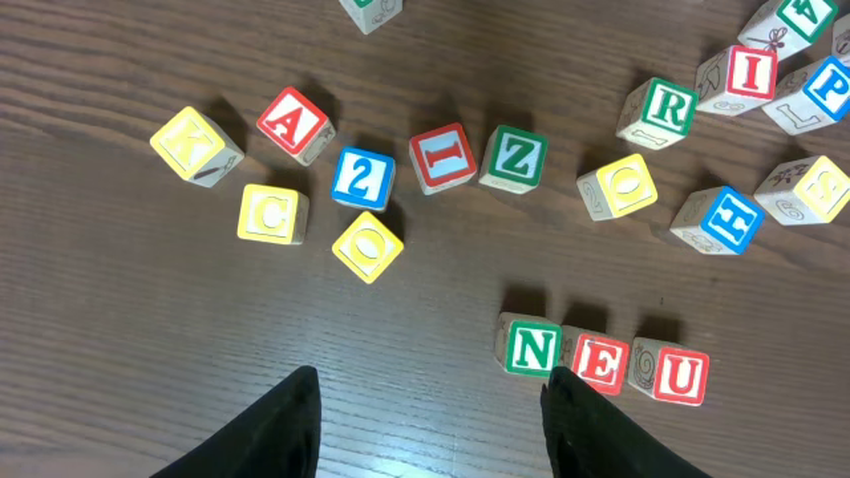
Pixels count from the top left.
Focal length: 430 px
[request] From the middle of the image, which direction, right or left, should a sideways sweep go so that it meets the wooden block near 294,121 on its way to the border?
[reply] Left
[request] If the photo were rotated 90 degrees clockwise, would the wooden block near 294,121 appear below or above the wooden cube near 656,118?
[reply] Above
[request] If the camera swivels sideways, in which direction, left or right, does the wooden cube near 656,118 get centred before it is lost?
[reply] Right
